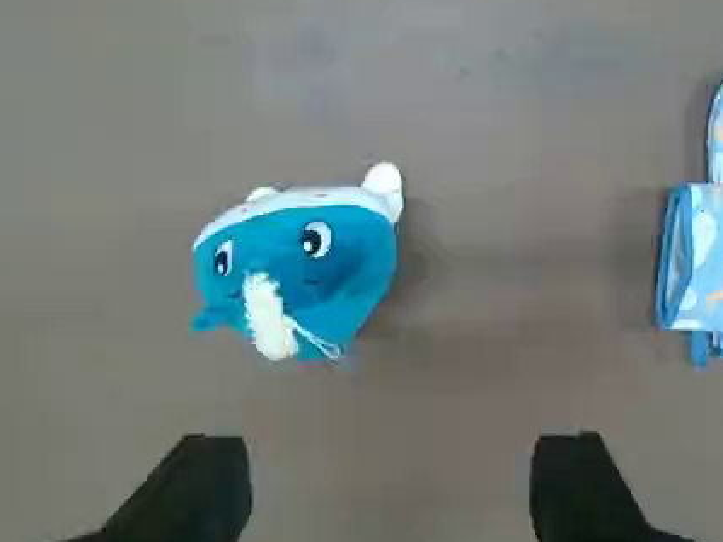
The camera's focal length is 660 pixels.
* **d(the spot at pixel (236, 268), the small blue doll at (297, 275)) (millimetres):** 40
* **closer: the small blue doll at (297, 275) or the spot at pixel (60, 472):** small blue doll at (297, 275)
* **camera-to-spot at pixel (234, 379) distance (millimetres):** 632
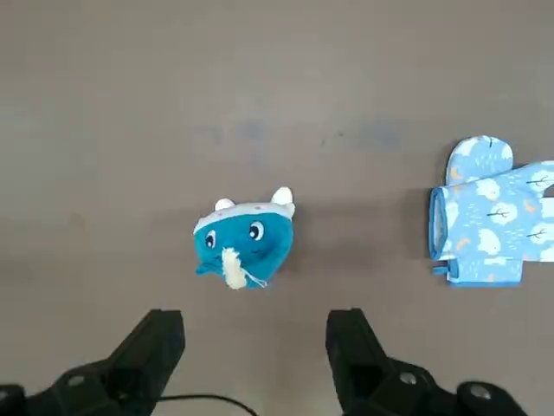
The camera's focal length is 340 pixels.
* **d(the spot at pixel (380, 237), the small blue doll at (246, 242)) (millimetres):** 289
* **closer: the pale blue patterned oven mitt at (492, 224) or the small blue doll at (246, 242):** small blue doll
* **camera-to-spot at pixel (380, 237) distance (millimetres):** 603
